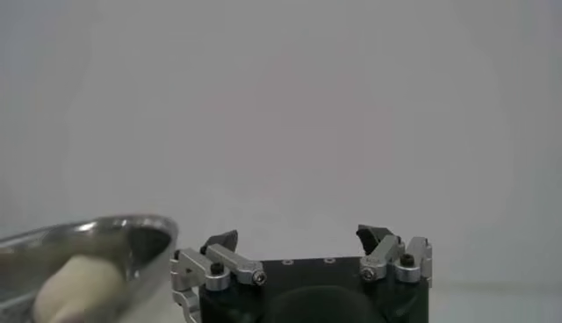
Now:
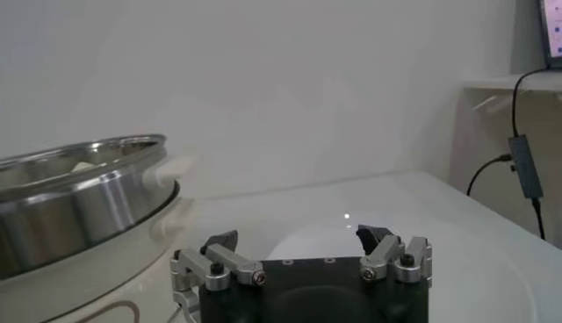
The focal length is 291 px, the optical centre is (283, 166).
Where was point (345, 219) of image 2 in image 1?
out of view
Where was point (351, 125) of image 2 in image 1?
[494, 207]
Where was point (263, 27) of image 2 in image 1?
[357, 63]
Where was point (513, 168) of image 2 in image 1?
out of view
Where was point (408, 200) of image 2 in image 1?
out of view
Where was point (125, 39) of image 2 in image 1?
[185, 85]
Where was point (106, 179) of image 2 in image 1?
out of view
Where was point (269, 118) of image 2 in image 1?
[358, 188]
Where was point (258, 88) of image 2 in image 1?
[345, 146]
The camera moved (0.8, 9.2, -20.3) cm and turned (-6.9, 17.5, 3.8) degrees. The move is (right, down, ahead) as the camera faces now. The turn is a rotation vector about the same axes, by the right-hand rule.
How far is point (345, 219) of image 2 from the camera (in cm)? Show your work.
Match in image 1: out of view, so can't triangulate
Estimated depth ≈ 53.8 cm
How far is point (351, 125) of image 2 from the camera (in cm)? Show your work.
Match in image 1: (494, 207)
Lens distortion: small
Corrected for the turn = (494, 207) rotated by (6.9, -17.5, -3.8) degrees = (380, 159)
Disparity in y = 159 − 125 = 34 px
Pixels from centre = 159 − 166 = -7 px
Depth = (focal length × move down − pixels from centre × move ahead) / disparity = (291 × 9.2 − (-7) × (-20.3)) / 34 = (2677.2 − 142.1) / 34 = 2535.1 / 34 = 74.6 cm
